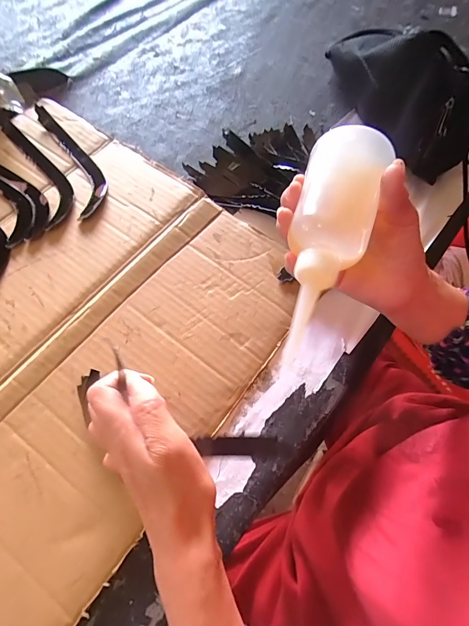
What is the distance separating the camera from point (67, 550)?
0.269 m

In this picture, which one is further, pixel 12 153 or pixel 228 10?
pixel 228 10

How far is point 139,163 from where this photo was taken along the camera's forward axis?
445mm

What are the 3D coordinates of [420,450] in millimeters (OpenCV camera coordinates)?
(186, 137, 331)

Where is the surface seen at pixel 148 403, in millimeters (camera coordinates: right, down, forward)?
(-55, 58, 214)

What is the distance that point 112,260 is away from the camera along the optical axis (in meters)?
0.377

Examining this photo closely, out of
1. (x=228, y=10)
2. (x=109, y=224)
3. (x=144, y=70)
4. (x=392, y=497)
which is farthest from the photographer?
(x=228, y=10)

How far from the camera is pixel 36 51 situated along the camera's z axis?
22.56 inches

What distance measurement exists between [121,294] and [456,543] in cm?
35.0

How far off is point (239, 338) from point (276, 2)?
0.805 meters

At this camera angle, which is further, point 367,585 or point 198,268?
point 198,268

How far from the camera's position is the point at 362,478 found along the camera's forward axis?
36.9cm

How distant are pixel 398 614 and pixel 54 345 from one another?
360 mm

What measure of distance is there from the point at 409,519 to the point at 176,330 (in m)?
0.277

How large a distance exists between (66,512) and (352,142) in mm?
372

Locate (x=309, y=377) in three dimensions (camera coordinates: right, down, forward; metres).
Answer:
(0.077, 0.067, 0.344)

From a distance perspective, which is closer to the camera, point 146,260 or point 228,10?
point 146,260

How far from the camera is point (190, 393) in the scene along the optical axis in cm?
32.3

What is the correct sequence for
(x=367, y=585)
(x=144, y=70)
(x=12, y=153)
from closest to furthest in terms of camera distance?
(x=367, y=585)
(x=12, y=153)
(x=144, y=70)

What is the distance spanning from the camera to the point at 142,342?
1.121 feet

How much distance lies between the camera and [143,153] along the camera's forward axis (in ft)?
1.506

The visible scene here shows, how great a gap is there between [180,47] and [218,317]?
0.554 meters

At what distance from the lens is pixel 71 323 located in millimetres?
342
